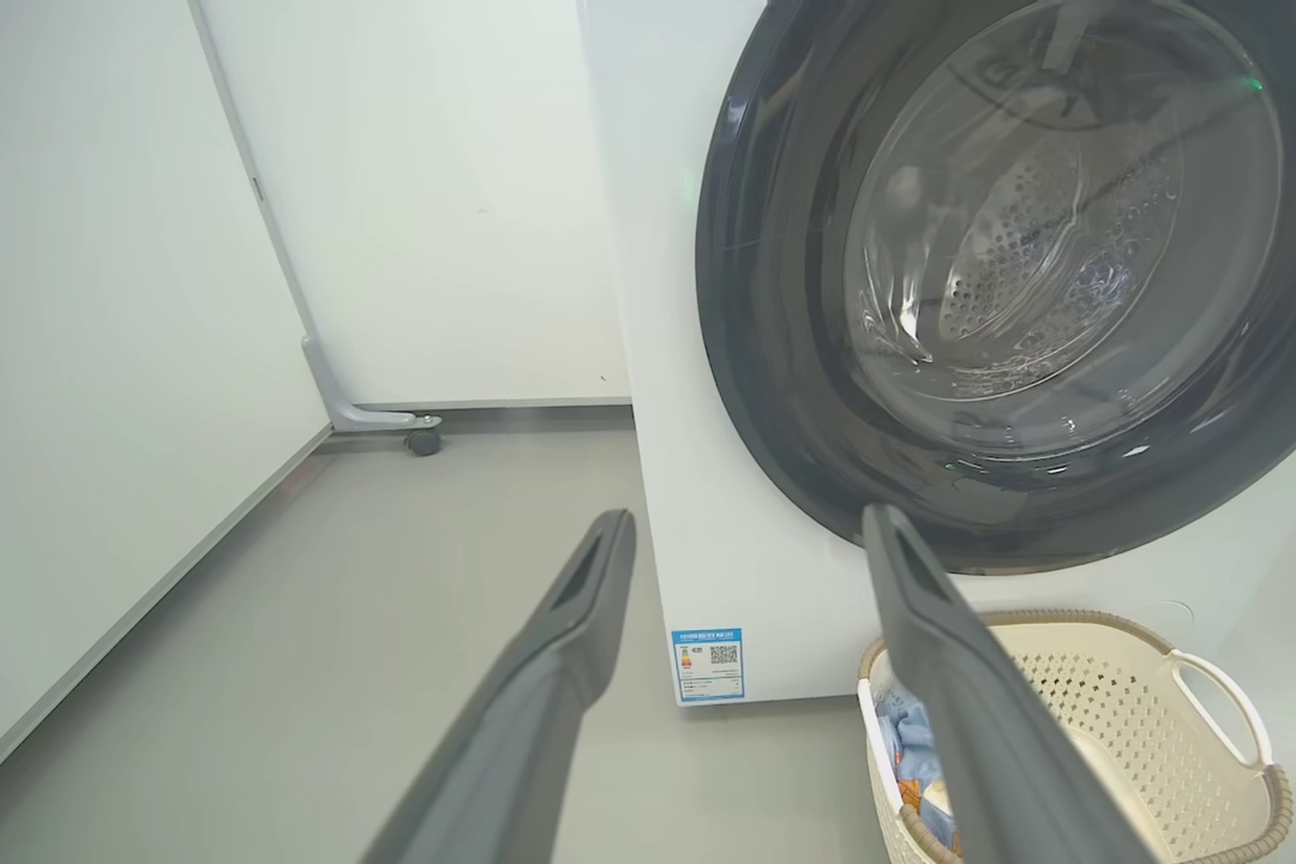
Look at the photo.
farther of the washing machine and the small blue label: the small blue label
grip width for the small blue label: 2.6 inches
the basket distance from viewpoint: 18.5 inches
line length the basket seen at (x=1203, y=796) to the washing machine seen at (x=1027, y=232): 18.8 inches
